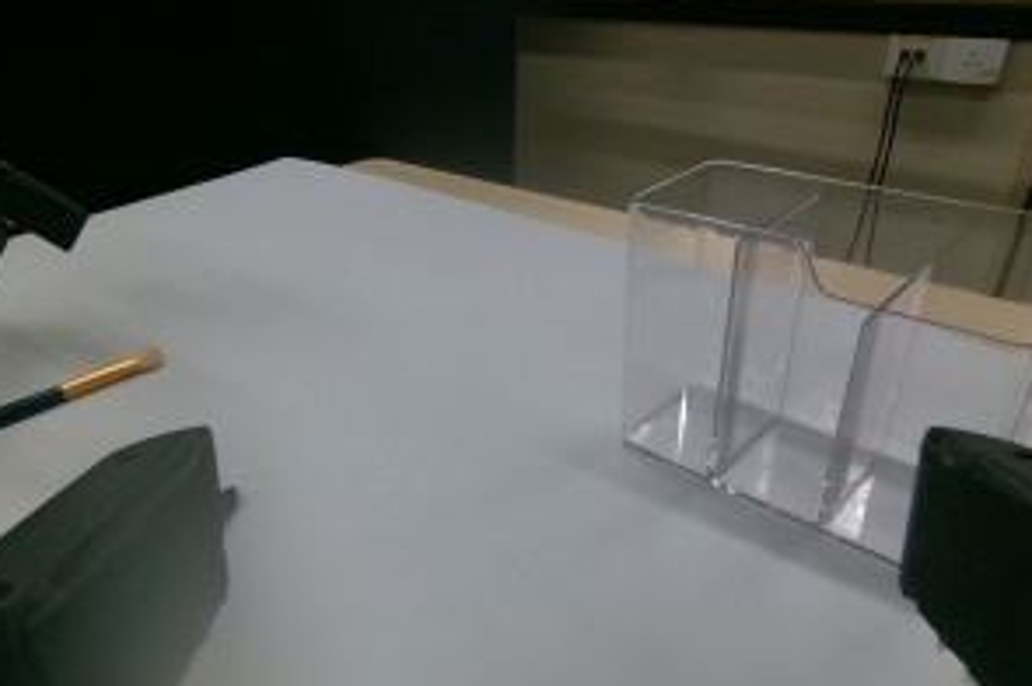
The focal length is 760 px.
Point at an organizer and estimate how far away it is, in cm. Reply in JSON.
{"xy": [848, 309], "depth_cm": 21.5}
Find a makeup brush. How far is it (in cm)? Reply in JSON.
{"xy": [127, 365], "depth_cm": 37.0}
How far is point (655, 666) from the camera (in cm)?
21.5
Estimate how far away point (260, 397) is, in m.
0.349
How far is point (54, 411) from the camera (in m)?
0.348
